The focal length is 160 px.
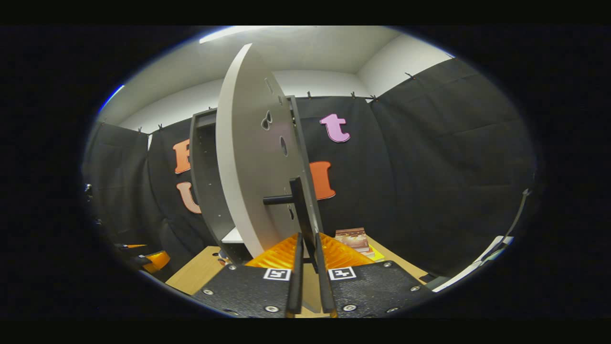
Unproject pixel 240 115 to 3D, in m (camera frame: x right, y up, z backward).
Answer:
(-0.048, 0.050, -0.097)

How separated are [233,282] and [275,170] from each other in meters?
0.12

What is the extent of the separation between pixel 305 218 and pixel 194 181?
0.652 ft

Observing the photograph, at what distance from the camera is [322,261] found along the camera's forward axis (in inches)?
3.25

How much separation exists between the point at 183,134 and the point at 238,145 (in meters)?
1.23

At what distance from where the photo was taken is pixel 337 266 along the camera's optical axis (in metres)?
0.07

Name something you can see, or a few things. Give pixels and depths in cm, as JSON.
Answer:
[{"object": "door", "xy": [248, 163], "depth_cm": 10.2}]

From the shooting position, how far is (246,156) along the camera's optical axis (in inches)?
3.94

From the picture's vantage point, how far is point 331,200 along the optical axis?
1066 mm

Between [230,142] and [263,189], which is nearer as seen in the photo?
[230,142]

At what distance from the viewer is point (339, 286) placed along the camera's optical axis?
0.05 metres

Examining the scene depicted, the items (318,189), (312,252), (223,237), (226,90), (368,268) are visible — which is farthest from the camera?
(318,189)

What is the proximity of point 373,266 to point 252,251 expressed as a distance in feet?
0.27

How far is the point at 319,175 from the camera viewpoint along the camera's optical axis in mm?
1067

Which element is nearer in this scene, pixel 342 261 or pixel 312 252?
pixel 342 261

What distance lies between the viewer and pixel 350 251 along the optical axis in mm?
91

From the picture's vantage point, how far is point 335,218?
1.07 meters

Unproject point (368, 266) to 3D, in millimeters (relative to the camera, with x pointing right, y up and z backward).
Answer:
(32, -54, -61)
